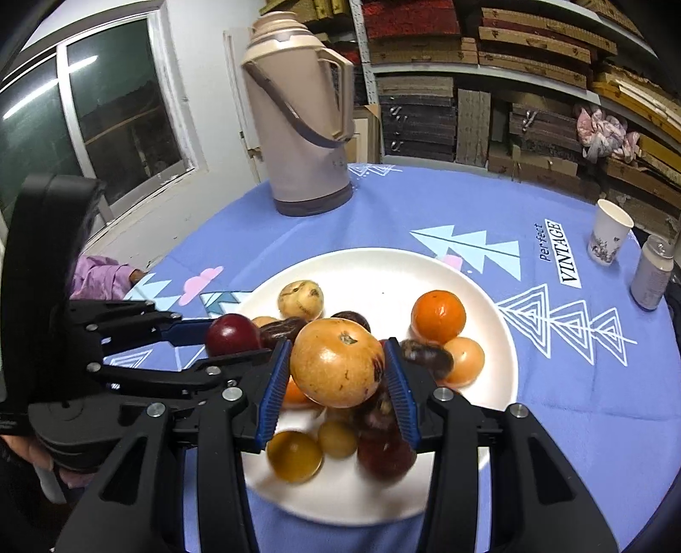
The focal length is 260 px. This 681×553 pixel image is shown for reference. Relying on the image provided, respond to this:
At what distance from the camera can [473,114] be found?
36.48 inches

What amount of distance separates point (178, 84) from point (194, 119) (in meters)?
0.246

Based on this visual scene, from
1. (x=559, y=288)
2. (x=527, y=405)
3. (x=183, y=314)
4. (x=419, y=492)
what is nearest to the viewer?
(x=419, y=492)

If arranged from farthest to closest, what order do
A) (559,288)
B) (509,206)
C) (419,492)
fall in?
(509,206) > (559,288) > (419,492)

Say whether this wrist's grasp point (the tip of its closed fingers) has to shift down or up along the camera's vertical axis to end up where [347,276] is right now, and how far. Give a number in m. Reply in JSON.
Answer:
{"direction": "up", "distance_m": 0.041}

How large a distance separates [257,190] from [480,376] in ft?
1.956

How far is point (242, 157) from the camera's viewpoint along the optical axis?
1358 mm

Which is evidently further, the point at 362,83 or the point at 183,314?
the point at 362,83

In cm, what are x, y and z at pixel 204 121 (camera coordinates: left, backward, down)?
(70.3, -107.7, -84.5)

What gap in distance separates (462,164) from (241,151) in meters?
1.228

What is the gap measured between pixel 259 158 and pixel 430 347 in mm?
1612

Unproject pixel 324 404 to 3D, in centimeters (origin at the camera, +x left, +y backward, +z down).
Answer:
(0.5, -10.3, 5.3)

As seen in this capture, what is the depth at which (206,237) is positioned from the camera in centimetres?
45.6

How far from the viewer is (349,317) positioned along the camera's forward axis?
22.4 centimetres

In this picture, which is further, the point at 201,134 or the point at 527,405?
the point at 201,134

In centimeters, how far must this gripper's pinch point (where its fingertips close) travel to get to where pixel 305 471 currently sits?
8.9

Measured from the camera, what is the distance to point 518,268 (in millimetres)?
276

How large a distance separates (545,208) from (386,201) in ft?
1.041

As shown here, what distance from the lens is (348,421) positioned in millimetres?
160

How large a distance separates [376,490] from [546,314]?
0.243m

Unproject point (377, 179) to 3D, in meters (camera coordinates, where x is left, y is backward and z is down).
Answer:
(-0.086, -0.513, -0.210)

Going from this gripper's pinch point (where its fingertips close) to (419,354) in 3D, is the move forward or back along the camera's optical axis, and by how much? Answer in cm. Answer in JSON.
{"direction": "forward", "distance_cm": 2.4}

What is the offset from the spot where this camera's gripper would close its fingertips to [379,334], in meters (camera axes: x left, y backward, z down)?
(-0.038, -0.107, 0.014)

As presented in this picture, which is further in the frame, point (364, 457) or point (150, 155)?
point (150, 155)

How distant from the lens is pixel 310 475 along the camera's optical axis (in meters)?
0.137

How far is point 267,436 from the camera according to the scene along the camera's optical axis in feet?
0.222

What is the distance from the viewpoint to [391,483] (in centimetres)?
13.5
